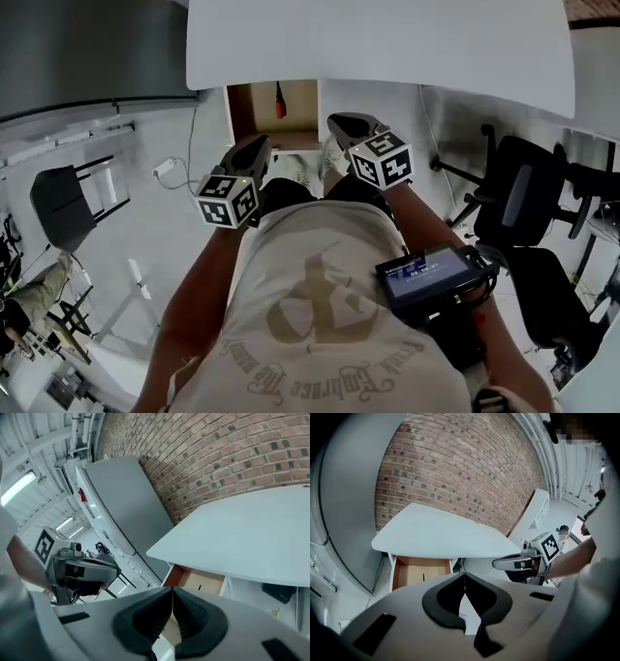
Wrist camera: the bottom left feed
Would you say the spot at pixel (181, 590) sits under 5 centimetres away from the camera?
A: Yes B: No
B
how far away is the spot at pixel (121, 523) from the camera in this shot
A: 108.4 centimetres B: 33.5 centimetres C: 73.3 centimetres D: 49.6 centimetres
C
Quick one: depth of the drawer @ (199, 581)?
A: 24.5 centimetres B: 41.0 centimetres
B
